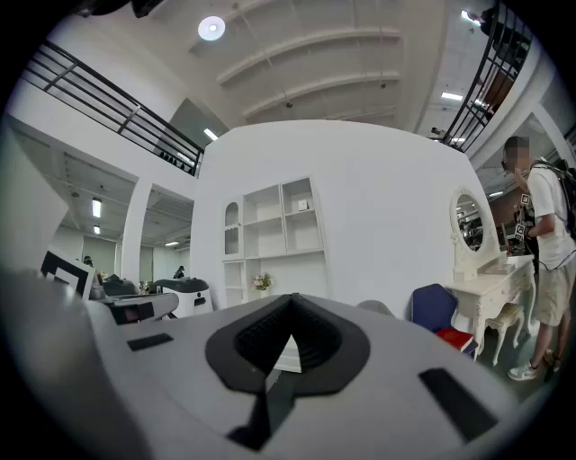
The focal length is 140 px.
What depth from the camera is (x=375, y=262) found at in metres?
1.011

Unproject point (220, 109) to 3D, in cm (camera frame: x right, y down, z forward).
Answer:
(-197.1, -337.8, 284.3)

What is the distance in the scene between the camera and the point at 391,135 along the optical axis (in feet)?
3.835

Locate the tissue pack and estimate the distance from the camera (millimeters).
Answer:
(304, 205), 1070 millimeters

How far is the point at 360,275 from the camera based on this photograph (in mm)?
1034

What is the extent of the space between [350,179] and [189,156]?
2.925 m

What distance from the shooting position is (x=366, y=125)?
1295 mm

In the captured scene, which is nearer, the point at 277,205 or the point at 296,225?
the point at 296,225

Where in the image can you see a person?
(549, 260)

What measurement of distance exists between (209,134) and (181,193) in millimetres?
2797

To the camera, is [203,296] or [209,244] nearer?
[203,296]

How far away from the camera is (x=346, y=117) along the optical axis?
3.603 meters

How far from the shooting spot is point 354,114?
3.665 meters

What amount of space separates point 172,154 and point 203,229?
1737 millimetres

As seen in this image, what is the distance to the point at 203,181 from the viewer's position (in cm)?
202.9

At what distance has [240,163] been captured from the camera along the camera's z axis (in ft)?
5.812

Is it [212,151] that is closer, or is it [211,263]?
[211,263]

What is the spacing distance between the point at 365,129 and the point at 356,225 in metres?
1.203

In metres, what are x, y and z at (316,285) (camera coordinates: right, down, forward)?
(0.225, 0.502, 1.143)
